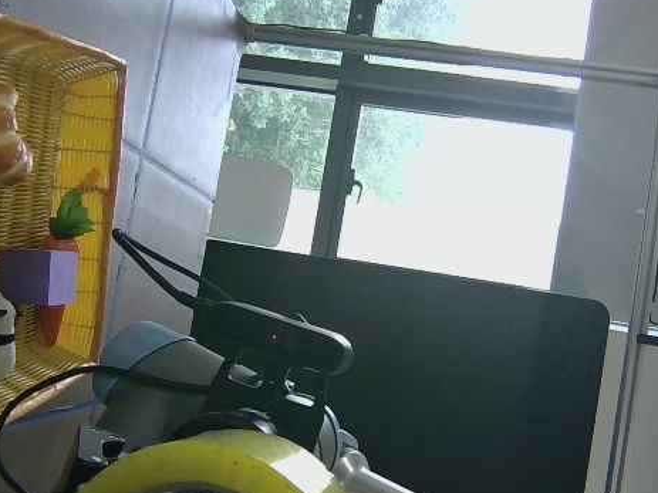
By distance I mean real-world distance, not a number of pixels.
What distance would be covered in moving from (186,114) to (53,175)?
45.4 centimetres

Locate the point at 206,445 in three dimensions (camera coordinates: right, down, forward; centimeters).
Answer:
(-4.1, 6.6, 21.7)

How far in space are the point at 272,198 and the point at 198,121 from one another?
4.185 feet

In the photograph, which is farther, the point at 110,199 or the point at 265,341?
the point at 110,199

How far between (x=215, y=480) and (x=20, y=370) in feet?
2.077

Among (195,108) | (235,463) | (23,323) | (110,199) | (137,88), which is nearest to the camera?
(235,463)

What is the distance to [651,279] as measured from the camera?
1.316m

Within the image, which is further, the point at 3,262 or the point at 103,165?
the point at 103,165

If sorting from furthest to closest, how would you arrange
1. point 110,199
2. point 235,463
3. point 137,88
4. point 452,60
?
point 452,60 > point 137,88 > point 110,199 > point 235,463

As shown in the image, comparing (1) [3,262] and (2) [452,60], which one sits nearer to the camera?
(1) [3,262]

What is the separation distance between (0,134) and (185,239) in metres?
0.690

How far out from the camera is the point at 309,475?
22.3 centimetres

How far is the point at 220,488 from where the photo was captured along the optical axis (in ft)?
0.692

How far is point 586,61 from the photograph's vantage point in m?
1.369

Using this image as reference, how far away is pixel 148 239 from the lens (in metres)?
1.131

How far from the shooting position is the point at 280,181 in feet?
8.421

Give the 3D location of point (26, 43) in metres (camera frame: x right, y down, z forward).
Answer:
(-0.299, -0.200, 0.665)

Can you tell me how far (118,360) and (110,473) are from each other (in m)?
0.322

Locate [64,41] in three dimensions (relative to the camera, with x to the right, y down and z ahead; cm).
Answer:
(-26.8, -20.8, 68.5)

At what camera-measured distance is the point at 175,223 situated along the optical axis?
49.15 inches

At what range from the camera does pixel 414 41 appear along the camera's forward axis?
4.642ft

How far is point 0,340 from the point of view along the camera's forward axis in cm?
66.6

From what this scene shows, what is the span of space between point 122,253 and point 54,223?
0.262 metres
